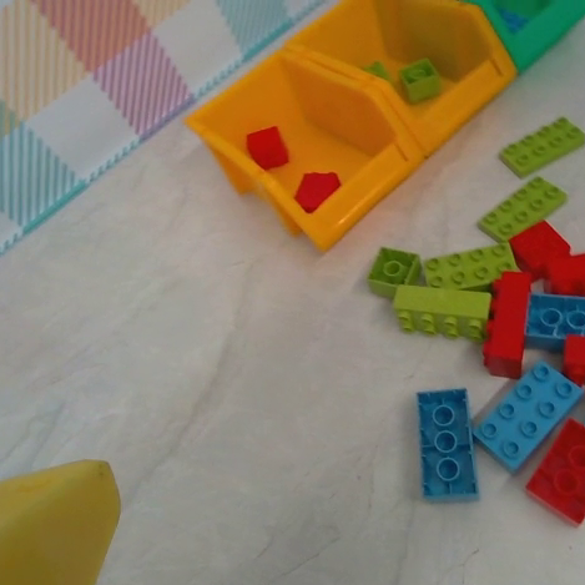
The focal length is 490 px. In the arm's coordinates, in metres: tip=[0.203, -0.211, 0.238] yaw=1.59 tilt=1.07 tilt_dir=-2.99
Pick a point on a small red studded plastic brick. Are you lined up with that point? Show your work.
Small red studded plastic brick: pixel (568, 480)
Where the gripper would land if it went straight down: (454, 582)
Gap right in the image ≈ 0.068 m
Gap up in the image ≈ 0.045 m
Image right, in the arm's axes = (cos(yaw), sin(yaw)) = (cos(1.59), sin(1.59)) = (-0.019, 1.000)
Image up, in the arm's axes = (-sin(yaw), cos(yaw)) = (-1.000, -0.019)
Move = gap right · image right + gap up · image up = 0.068 · (-0.019, 1.000) + 0.045 · (-1.000, -0.019) = (-0.046, 0.067) m
Goal = tip + move = (0.203, -0.211) + (-0.046, 0.067) = (0.157, -0.144) m
Length of the move = √((-0.046)² + 0.067²) = 0.081 m
Lined up (within 0.02 m)? 0.081 ≥ 0.02, so no
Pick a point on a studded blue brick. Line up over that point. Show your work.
Studded blue brick: pixel (543, 396)
Where the gripper would land if it went straight down: (454, 582)
Gap right in the image ≈ 0.065 m
Gap up in the image ≈ 0.094 m
Image right, in the arm's axes = (cos(yaw), sin(yaw)) = (cos(1.59), sin(1.59)) = (-0.019, 1.000)
Image up, in the arm's axes = (-sin(yaw), cos(yaw)) = (-1.000, -0.019)
Move = gap right · image right + gap up · image up = 0.065 · (-0.019, 1.000) + 0.094 · (-1.000, -0.019) = (-0.095, 0.063) m
Goal = tip + move = (0.203, -0.211) + (-0.095, 0.063) = (0.108, -0.148) m
Length of the move = √((-0.095)² + 0.063²) = 0.114 m
Lined up before moving (within 0.02 m)? 0.114 ≥ 0.02, so no
